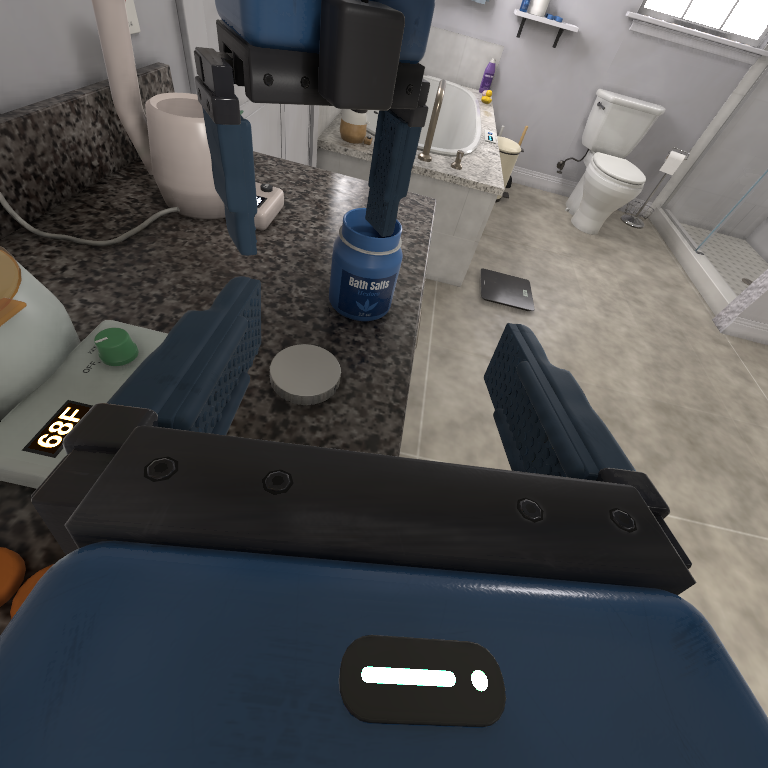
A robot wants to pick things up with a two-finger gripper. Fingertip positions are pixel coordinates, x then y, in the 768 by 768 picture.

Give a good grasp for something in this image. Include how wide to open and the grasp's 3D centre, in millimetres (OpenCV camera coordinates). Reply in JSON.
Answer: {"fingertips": [[260, 374], [349, 378]], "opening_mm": 90, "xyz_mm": [-80, -7, 389]}

